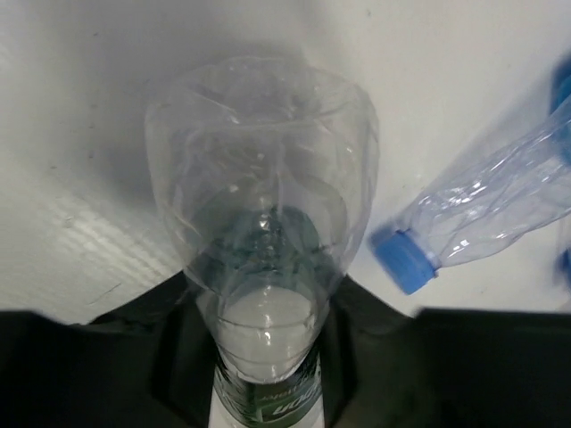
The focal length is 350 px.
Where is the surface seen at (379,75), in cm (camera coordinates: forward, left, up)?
(14.7, -4.0, 6.0)

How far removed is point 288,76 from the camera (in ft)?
0.427

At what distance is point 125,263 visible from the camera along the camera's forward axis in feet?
0.484

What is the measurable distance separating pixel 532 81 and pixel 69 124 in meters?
0.221

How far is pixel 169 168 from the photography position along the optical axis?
0.132m

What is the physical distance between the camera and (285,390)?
10.9 centimetres

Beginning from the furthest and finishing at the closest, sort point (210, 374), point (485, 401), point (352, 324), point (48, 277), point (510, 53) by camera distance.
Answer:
point (510, 53) > point (48, 277) > point (210, 374) > point (352, 324) > point (485, 401)

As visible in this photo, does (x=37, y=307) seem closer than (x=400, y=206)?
Yes

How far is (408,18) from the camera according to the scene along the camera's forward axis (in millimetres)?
137

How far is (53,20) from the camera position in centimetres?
9.4

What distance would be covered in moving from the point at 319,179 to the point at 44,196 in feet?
0.358

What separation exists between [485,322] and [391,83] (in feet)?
0.456

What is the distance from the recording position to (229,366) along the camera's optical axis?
10.5cm

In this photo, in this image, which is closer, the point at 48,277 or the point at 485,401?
the point at 485,401

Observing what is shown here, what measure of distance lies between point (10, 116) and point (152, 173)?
4.4 centimetres

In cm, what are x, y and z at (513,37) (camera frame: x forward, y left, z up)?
(16.5, -10.8, 8.5)

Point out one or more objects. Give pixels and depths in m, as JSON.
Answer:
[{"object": "green-label bottle", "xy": [263, 177], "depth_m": 0.146}]

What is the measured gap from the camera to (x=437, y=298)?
0.296 metres
